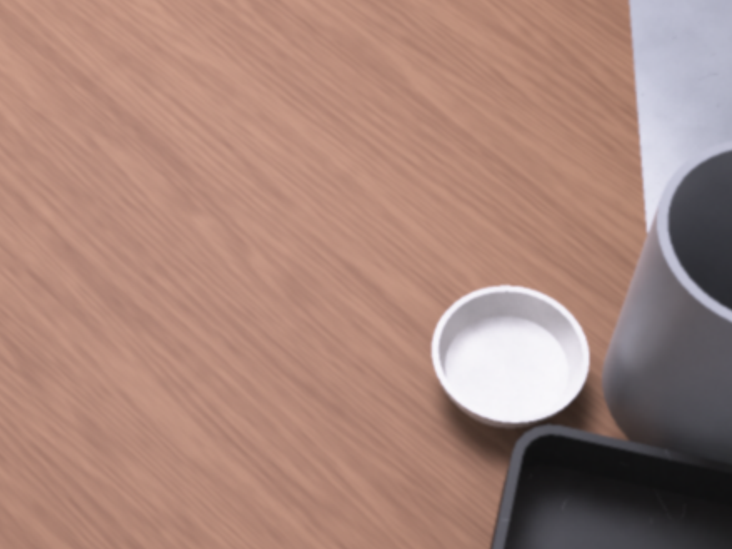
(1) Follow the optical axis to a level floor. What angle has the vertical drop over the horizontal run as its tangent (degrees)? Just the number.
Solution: 57
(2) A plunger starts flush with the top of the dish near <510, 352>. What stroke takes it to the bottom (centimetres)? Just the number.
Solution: 1.2
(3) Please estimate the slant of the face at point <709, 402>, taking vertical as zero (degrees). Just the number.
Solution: 1
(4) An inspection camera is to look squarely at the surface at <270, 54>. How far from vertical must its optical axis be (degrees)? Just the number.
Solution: 0
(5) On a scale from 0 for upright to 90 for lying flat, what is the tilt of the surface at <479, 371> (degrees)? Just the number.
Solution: 90
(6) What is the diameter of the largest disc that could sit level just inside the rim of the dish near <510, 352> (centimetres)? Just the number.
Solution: 5.3
